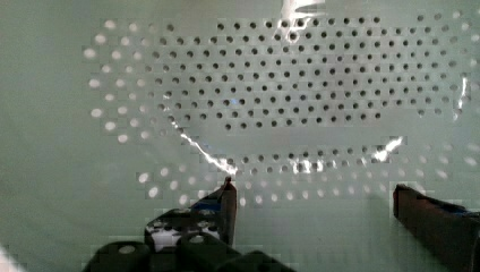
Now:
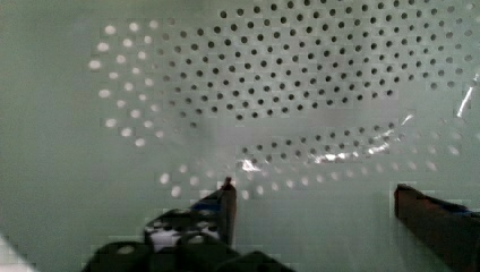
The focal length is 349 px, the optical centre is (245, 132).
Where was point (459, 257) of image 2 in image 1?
on the gripper
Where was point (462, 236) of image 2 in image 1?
on the gripper
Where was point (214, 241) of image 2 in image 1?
on the gripper
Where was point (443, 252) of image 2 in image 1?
on the gripper
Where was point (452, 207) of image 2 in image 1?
on the gripper
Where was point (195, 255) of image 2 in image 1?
on the gripper
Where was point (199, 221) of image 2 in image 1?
on the gripper
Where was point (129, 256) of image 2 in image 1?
on the gripper
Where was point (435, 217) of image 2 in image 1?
on the gripper
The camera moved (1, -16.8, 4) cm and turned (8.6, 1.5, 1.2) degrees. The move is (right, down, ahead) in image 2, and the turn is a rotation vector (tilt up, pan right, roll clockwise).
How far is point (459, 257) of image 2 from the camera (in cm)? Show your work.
Match in image 1: it moves with the camera, so can't triangulate
Depth by eye ≈ 12.2 cm
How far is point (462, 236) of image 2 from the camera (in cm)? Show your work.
Match in image 1: it moves with the camera, so can't triangulate
Depth by eye ≈ 12.1 cm
